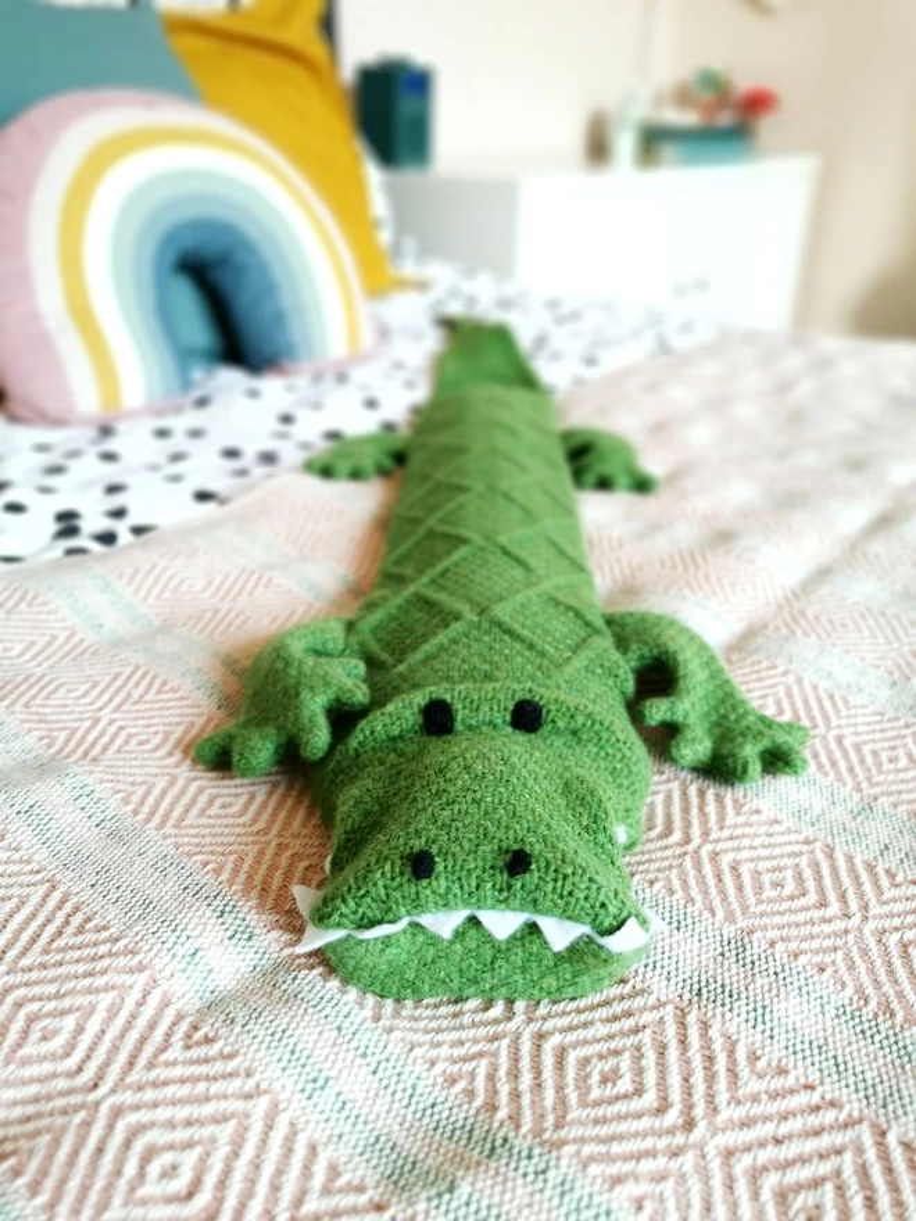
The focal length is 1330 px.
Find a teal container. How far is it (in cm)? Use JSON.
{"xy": [697, 144], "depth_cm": 278.5}
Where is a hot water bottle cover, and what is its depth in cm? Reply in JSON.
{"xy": [486, 709], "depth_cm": 72.5}
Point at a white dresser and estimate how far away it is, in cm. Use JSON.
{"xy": [626, 231], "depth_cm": 253.0}
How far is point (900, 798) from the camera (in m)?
0.78
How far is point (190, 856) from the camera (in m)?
0.72
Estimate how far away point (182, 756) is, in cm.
79.7
